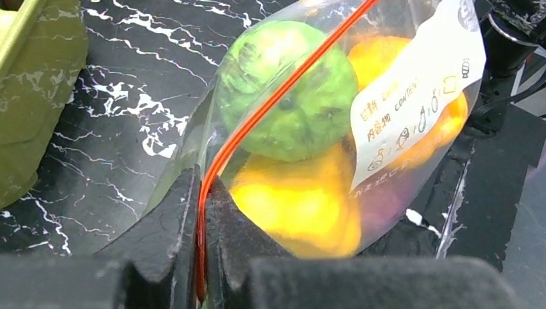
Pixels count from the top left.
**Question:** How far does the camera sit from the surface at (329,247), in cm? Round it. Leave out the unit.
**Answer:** 24

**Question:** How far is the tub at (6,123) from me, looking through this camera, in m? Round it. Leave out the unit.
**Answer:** 0.29

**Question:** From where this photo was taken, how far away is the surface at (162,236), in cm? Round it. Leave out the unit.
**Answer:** 9

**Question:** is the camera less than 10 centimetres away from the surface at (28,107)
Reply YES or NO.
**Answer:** NO

